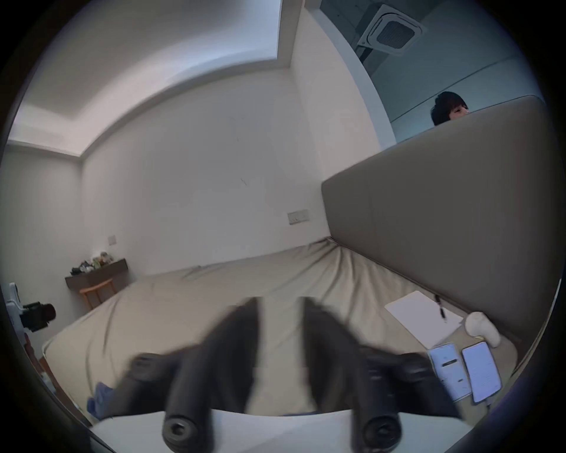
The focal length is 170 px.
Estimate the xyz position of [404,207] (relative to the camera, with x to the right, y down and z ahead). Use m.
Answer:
(0.414, -0.067, 0.472)

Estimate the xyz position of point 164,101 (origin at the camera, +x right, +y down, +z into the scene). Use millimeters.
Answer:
(-1333, -1406, 1201)

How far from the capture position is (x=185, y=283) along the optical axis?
3.383 ft

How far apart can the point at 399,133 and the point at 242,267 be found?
5.200 metres

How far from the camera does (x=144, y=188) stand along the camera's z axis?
130.1cm

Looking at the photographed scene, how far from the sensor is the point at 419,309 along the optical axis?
35.1cm

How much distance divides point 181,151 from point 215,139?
1.163 feet

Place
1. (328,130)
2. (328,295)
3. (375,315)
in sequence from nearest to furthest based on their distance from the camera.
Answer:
(375,315), (328,295), (328,130)

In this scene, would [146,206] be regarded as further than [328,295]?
Yes

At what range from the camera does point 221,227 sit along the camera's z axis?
4.627 ft

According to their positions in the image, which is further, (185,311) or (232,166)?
(232,166)

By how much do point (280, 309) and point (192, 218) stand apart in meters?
1.196

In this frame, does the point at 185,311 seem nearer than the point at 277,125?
Yes

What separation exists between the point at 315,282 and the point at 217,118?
1.596 meters

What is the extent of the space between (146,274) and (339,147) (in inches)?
85.98

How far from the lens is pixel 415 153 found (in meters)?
0.363

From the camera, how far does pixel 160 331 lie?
49.1 centimetres

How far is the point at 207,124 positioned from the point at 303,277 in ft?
5.087

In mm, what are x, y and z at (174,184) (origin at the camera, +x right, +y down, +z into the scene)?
(-1026, -404, 1332)

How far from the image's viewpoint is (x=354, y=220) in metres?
0.899

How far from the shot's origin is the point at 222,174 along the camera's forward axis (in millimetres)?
1364

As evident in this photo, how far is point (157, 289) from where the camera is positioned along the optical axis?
975mm

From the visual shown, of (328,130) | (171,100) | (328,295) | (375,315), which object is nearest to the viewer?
(375,315)
